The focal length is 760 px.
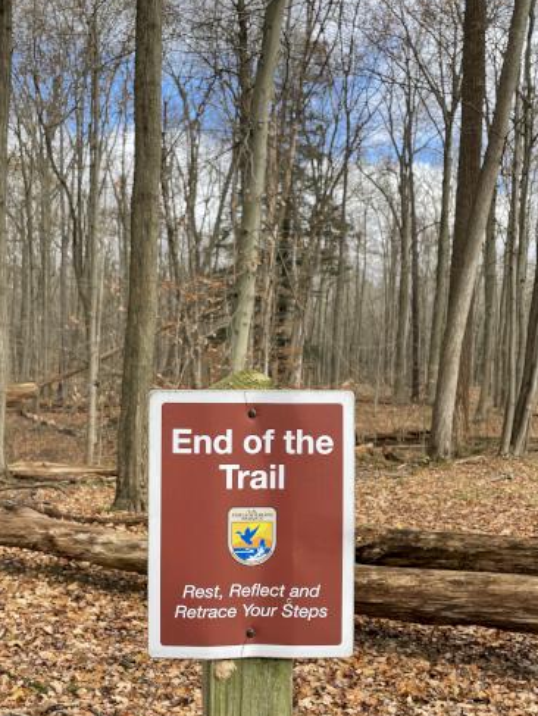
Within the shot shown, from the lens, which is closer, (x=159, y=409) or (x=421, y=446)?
(x=159, y=409)

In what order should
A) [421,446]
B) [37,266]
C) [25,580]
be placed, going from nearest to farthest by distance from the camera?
[25,580], [421,446], [37,266]

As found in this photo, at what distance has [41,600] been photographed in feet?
19.7

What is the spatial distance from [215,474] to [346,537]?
0.30 m

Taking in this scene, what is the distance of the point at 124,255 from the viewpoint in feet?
80.8

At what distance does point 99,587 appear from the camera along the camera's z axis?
6357 mm

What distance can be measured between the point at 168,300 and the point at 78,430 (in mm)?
5532

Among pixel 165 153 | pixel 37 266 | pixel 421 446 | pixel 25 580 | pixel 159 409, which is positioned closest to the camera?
pixel 159 409

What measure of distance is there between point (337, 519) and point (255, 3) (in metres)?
14.0

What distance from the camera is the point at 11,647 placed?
16.6 feet

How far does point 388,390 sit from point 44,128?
2073 cm

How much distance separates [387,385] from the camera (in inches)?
1547

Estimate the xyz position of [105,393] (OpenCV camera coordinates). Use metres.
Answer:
(-4.64, 1.01, 21.18)

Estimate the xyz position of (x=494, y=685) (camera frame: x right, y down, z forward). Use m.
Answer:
(1.45, 2.12, 4.83)

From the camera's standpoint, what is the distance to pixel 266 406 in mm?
1545

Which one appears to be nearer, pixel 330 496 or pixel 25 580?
pixel 330 496

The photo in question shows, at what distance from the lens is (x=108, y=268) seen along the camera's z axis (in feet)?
90.8

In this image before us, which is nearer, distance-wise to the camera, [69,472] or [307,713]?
[307,713]

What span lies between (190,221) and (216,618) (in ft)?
57.9

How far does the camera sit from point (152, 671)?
484 cm

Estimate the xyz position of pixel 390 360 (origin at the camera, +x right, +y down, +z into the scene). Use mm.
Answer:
(6950, 218, 44000)

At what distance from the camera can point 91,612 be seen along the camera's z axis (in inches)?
228

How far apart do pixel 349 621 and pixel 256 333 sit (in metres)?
15.2
